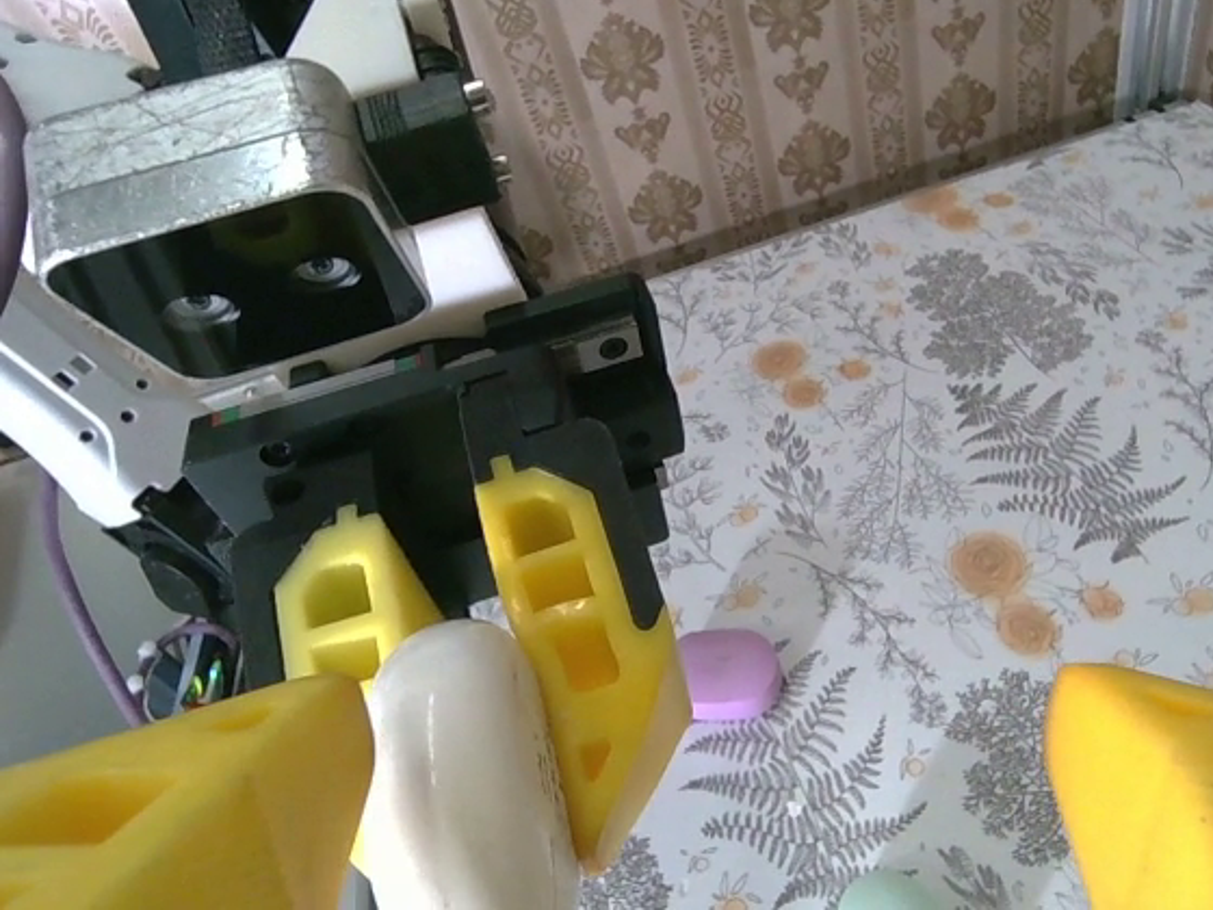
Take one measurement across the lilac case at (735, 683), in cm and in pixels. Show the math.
Real span ≈ 4.4 cm
Edges: (725, 628), (742, 720)
Span in pixels = √((742 - 725)² + (720 - 628)²) = 94 px
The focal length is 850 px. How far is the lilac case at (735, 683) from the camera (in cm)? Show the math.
Distance from the camera = focal length · real span / span in pixels = 850 · 4.4 / 94 = 39.8 cm
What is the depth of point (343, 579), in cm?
14.1
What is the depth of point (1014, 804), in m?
0.361
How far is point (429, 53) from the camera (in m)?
0.129
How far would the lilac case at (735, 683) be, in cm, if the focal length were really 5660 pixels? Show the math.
Distance from the camera = focal length · real span / span in pixels = 5660 · 4.4 / 94 = 264.9 cm
